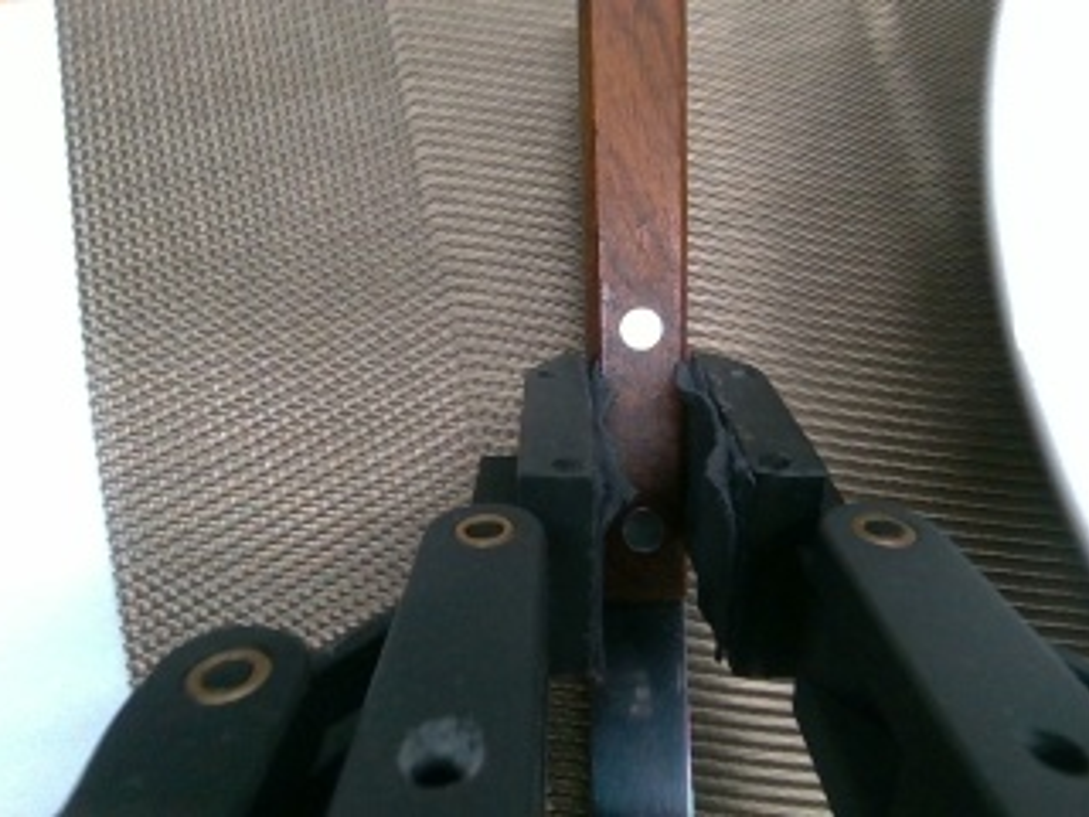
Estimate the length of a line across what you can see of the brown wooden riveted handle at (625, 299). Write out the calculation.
Real size ≈ 1.2 cm
Edge pixels: (587, 299), (682, 299)
Size in the image = 682 − 587 = 95 px
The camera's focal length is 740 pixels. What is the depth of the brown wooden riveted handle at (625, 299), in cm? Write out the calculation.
Depth = focal length × real size ÷ size in the image = 740 × 1.2 ÷ 95 = 9.3 cm
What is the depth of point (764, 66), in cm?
13.4
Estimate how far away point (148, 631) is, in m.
0.11
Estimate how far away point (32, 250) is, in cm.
12.2
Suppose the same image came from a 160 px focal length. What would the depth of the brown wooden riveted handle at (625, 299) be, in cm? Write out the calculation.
Depth = focal length × real size ÷ size in the image = 160 × 1.2 ÷ 95 = 2.0 cm
